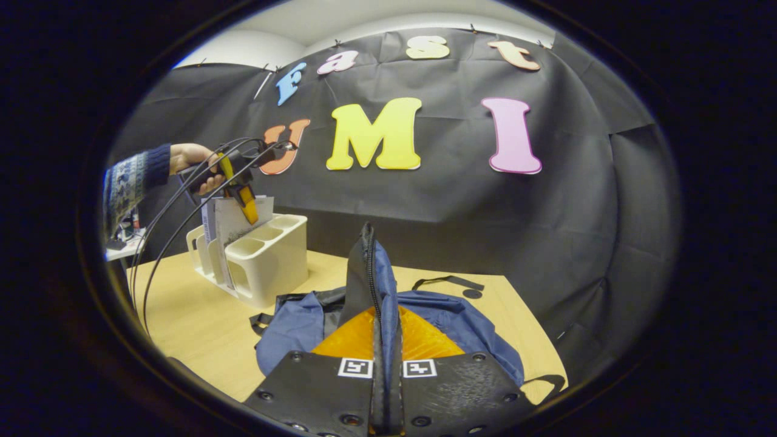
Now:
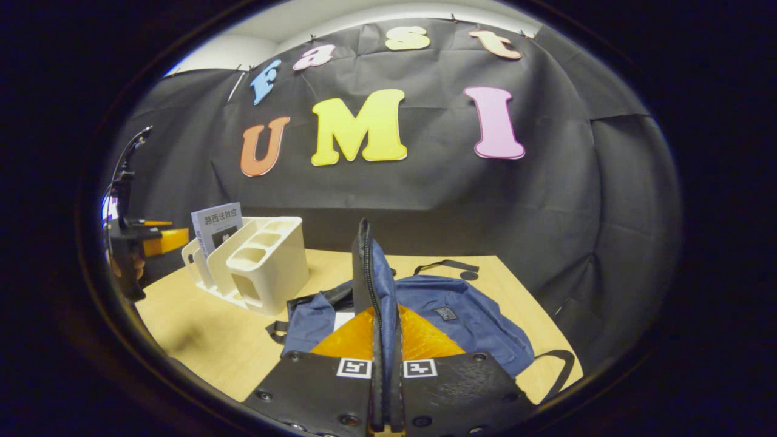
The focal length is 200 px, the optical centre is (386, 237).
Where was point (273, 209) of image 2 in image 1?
[283, 208]
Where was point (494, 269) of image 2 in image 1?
[500, 289]
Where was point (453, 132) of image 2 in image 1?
[468, 143]
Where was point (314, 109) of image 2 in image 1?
[334, 114]
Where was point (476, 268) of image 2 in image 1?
[481, 287]
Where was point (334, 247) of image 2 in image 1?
[335, 252]
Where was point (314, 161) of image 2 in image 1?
[329, 165]
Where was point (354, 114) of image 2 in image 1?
[372, 120]
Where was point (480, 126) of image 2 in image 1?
[496, 138]
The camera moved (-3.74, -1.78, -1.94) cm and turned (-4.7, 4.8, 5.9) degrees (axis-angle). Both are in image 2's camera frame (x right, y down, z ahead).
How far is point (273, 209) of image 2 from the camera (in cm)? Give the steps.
In image 1: (283, 208)
Lens distortion: too large to triangulate
Depth ≈ 75.5 cm
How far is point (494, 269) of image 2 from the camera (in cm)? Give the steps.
In image 1: (500, 289)
Lens distortion: too large to triangulate
Depth ≈ 56.2 cm
